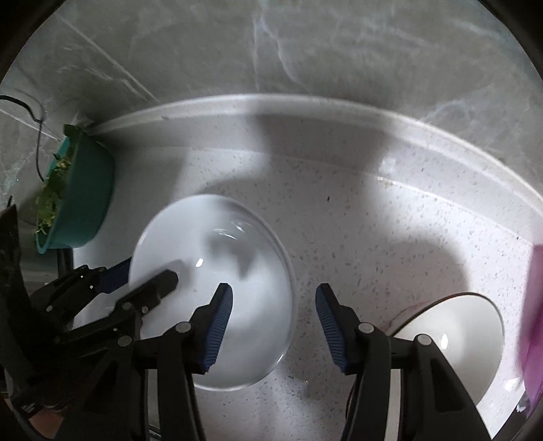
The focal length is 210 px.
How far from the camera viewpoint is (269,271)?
5.68 inches

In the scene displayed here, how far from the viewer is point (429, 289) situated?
0.131m

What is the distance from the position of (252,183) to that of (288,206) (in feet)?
0.126

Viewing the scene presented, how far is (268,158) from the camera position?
0.178 m

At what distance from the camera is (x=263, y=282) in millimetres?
147

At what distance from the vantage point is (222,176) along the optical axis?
18.8 centimetres

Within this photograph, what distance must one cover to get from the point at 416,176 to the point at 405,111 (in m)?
0.062

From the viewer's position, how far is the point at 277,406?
0.483ft

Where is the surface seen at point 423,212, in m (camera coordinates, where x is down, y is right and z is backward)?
(-0.017, 0.128, -0.139)

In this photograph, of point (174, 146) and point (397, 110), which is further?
point (174, 146)

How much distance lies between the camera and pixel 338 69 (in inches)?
3.66

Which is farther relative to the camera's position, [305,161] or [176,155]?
[176,155]

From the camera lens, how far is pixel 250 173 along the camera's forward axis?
0.592 ft

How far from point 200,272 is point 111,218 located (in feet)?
0.620

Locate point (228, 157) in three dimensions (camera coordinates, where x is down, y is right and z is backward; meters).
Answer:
(-0.072, -0.041, -0.189)

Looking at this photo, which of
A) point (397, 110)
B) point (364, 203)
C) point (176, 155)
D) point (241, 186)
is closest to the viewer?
point (397, 110)

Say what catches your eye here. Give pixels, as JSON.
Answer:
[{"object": "purple plastic container", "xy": [535, 322]}, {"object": "large white bowl", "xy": [208, 294]}]

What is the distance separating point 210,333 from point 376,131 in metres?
0.160
